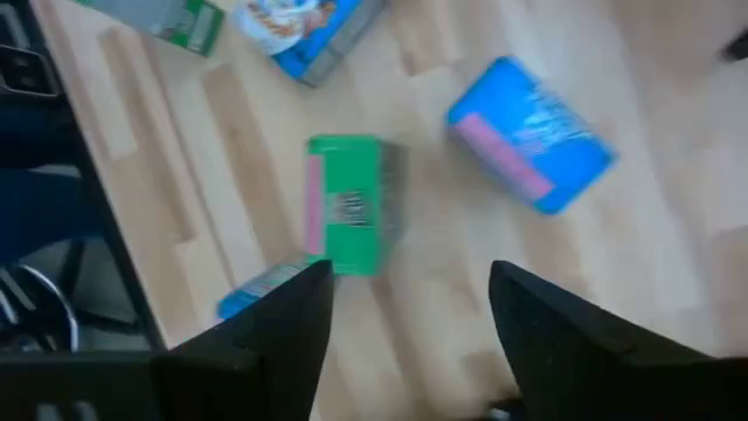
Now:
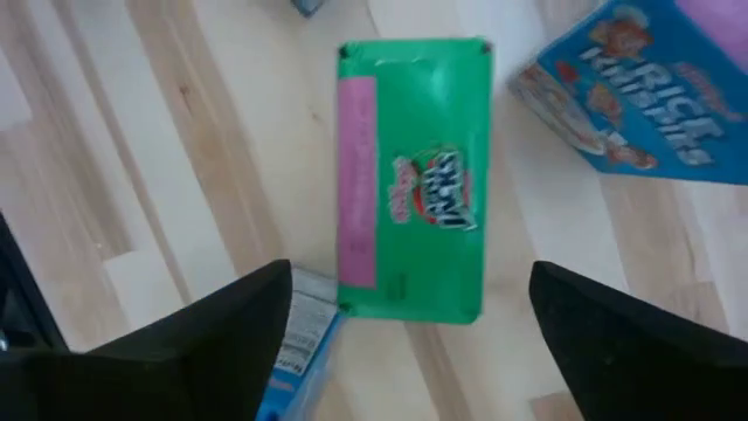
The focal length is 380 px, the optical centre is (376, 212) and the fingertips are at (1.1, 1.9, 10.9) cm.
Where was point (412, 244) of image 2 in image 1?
[342, 234]
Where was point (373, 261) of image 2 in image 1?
[323, 241]
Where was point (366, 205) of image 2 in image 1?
[319, 215]
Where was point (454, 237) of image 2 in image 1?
[362, 231]
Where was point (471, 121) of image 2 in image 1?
[368, 179]
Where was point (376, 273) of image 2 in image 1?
[325, 247]
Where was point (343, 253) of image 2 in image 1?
[311, 235]
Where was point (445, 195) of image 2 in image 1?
[357, 211]
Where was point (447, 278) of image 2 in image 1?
[357, 250]
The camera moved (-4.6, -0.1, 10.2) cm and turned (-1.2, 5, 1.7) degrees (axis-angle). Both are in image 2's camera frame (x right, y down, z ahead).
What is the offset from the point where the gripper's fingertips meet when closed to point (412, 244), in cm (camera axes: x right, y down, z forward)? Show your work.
In image 1: (342, 234)
Lens distortion: small
Without the rotation = (342, 234) rotated by (1.2, -5, -1.7) degrees = (309, 228)
Shift in x = 309 - 412 = -103 px
Pixels from centre = 309 - 376 = -67 px
Depth = (focal length × move right - pixels from centre × move ahead) / shift = (380 × (-4.6) - (-67) × 10.2) / (-103) = (-1748 - (-683.4)) / (-103) = -1064.6 / (-103) = 10.3 cm
Right of the camera = (x - centre x) × depth / focal length = (412 - 376) × 10.3 / 380 = 1.0 cm
Down from the camera = (y - centre y) × depth / focal length = (244 - 212) × 10.3 / 380 = 0.9 cm
From the fingertips = (right, down, depth) - fingertips = (1.0, 0.9, 10.3) - (1.1, 1.9, 10.9) = (-0.1, -1.0, -0.6) cm
Would closing now pinch that exact spot? maybe
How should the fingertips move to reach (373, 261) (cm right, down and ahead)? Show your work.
In image 1: (323, 241)
Lens distortion: small
Without the rotation = (323, 241) rotated by (1.2, -5, -1.7) degrees = (290, 235)
Shift in x = 290 - 373 = -83 px
Pixels from centre = 290 - 376 = -86 px
Depth = (focal length × move right - pixels from centre × move ahead) / shift = (380 × (-4.6) - (-86) × 10.2) / (-83) = (-1748 - (-877.2)) / (-83) = -870.8 / (-83) = 10.5 cm
Right of the camera = (x - centre x) × depth / focal length = (373 - 376) × 10.5 / 380 = -0.1 cm
Down from the camera = (y - centre y) × depth / focal length = (261 - 212) × 10.5 / 380 = 1.4 cm
From the fingertips = (right, down, depth) - fingertips = (-0.1, 1.4, 10.5) - (1.1, 1.9, 10.9) = (-1.2, -0.5, -0.4) cm
Would closing now pinch that exact spot? yes
